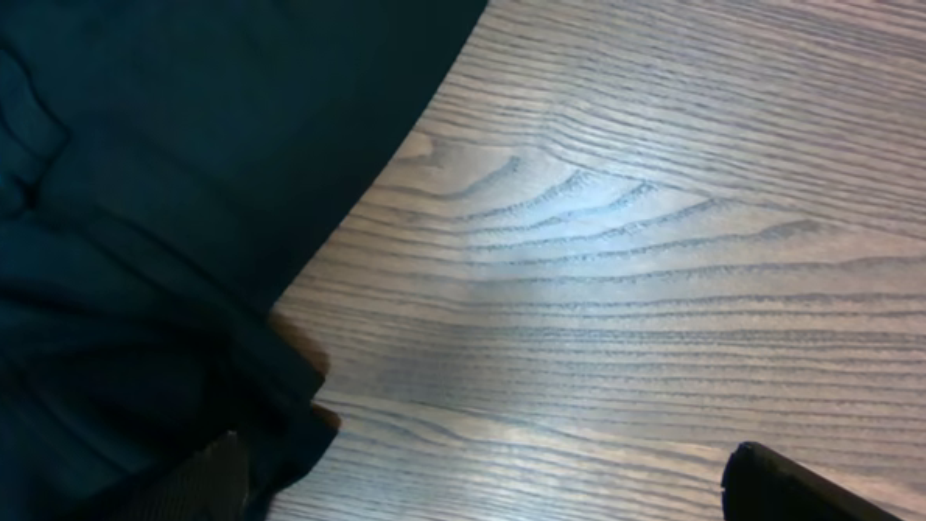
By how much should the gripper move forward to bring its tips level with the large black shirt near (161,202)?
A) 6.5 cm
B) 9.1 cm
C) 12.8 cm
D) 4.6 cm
C)

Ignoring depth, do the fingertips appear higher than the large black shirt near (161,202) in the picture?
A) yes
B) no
B)

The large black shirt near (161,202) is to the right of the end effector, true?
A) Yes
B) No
B)

